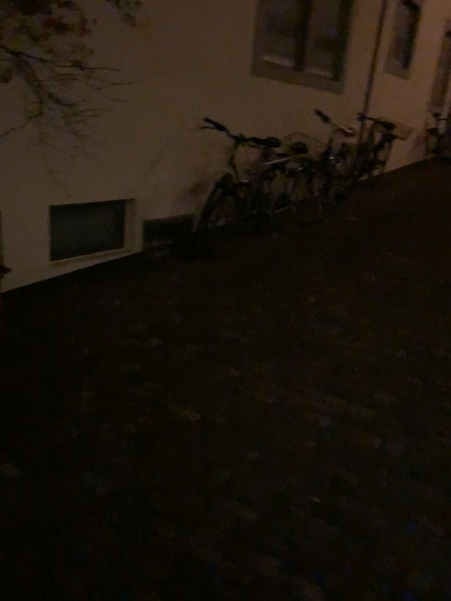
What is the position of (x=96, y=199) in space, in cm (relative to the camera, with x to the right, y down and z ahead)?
(-92, -68, 359)

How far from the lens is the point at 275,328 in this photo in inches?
123

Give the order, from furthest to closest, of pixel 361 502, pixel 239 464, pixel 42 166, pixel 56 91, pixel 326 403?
pixel 42 166 > pixel 56 91 > pixel 326 403 > pixel 239 464 > pixel 361 502

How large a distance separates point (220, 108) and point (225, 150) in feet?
1.25

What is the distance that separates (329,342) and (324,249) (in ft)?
6.24

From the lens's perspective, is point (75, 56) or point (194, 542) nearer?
point (194, 542)

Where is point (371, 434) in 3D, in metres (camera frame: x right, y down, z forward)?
(0.64, 0.61, 2.17)

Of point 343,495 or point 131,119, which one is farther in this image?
point 131,119

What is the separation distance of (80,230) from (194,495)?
2.38 meters

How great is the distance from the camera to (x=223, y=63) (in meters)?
4.30

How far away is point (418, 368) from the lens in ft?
8.91

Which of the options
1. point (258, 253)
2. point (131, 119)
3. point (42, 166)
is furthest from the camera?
point (258, 253)

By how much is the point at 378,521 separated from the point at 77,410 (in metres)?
1.37

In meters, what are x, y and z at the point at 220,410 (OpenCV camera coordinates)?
(-0.02, 0.55, 2.32)

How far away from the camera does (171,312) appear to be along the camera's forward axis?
3.30 m

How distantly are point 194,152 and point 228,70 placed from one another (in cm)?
79

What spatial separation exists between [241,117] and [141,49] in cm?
138

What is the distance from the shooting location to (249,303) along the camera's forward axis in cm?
348

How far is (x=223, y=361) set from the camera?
2740 mm

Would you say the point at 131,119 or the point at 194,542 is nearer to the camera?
the point at 194,542

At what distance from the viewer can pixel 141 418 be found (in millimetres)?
2266

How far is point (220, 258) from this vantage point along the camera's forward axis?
4336mm

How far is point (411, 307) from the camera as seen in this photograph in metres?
3.46
